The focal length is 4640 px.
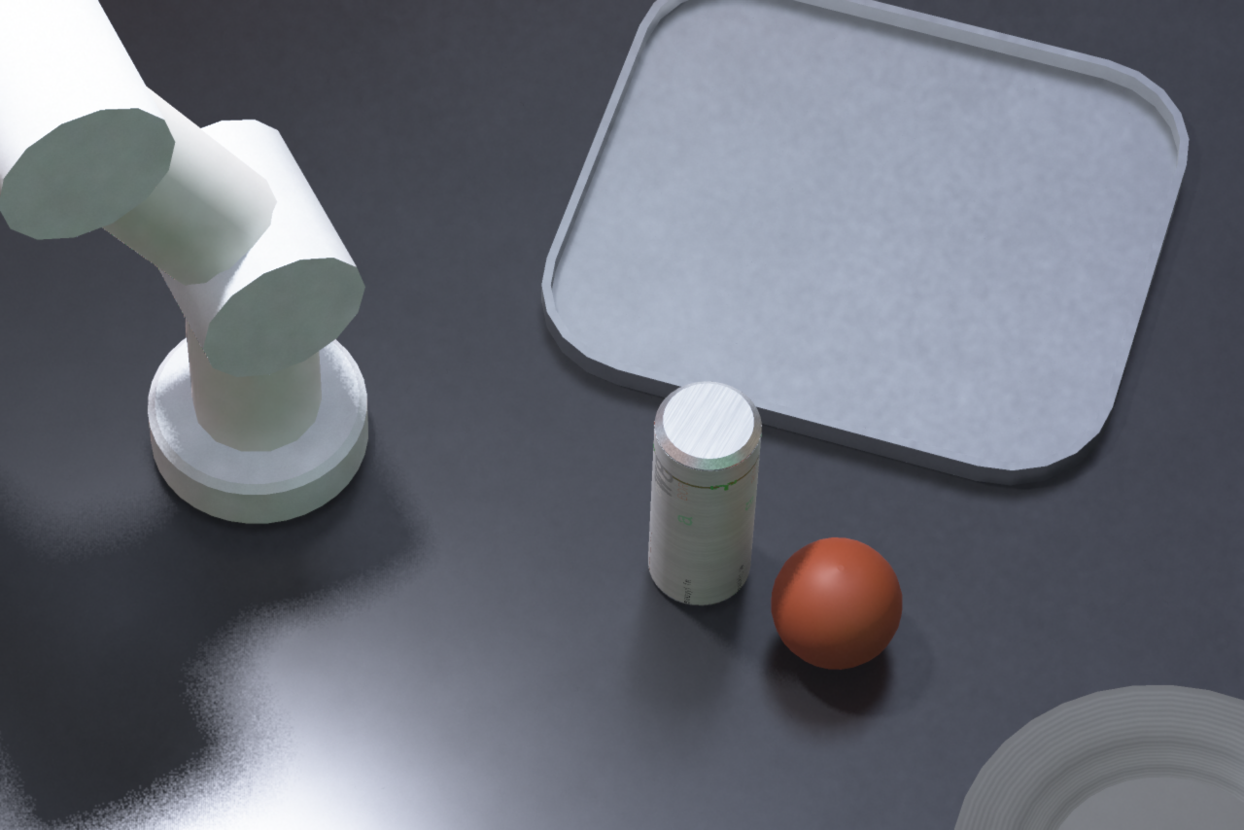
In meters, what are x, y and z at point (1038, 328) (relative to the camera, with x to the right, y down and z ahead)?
(0.223, -0.047, 2.487)

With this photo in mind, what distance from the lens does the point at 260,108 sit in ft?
8.412

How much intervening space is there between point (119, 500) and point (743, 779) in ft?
1.190

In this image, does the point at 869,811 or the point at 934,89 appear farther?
the point at 934,89

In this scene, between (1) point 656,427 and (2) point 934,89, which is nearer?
(1) point 656,427

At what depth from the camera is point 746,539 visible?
92.68 inches

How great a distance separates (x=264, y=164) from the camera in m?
2.285

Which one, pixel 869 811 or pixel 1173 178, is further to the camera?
pixel 1173 178

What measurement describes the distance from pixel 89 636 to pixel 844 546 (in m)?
0.388

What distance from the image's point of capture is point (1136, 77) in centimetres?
257.1

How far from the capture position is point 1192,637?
238.3 centimetres

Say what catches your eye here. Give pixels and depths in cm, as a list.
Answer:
- tray (872, 228): 252.2 cm

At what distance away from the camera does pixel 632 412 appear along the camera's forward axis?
8.052 feet

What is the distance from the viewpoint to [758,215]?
2.526 metres

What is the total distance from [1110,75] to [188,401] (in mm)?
556

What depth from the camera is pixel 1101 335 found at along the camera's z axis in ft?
8.154

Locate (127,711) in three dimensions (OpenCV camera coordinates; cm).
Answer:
(-25.0, 15.0, 234.4)

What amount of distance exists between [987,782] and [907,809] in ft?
0.140
